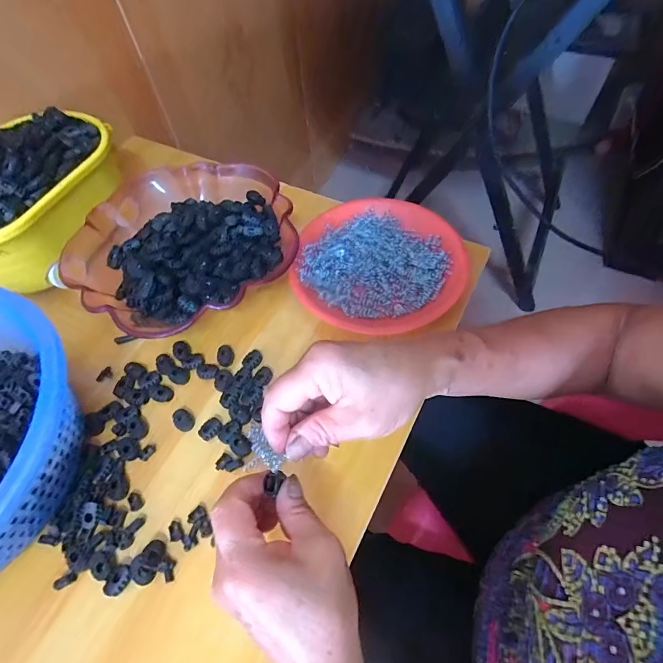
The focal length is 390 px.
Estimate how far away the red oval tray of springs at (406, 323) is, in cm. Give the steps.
Edges: (288, 270), (469, 269)
True span ≈ 20.7 cm
Apparent span = √((469 - 288)² + (270 - 269)²) = 181 px
Distance = focal length · true span / apparent span = 390 · 20.7 / 181 = 44.6 cm
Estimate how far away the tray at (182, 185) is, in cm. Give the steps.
Edges: (80, 299), (280, 188)
True span ≈ 27.1 cm
Apparent span = √((280 - 80)² + (299 - 188)²) = 229 px
Distance = focal length · true span / apparent span = 390 · 27.1 / 229 = 46.2 cm
